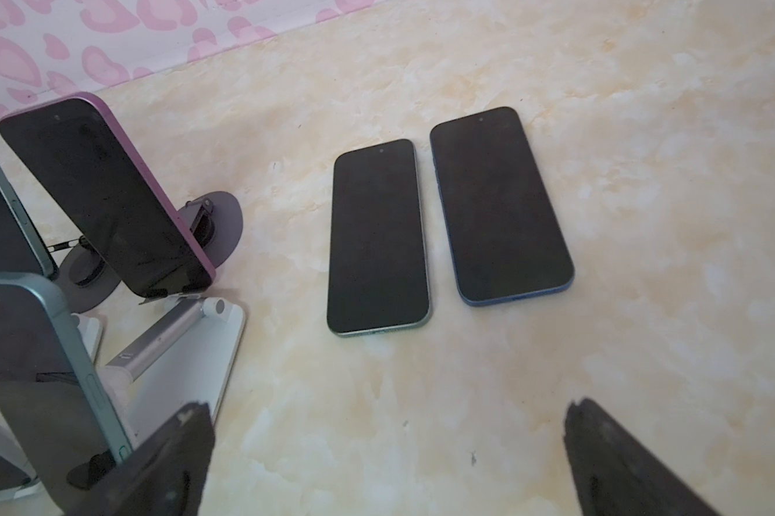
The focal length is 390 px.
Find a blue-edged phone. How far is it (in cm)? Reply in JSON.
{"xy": [511, 255], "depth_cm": 25.0}
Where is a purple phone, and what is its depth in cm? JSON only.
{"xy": [68, 139], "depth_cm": 23.2}
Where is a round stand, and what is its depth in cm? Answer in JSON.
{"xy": [88, 280], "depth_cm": 34.6}
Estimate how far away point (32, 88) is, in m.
0.585
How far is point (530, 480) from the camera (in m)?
0.193
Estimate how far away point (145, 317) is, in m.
0.311
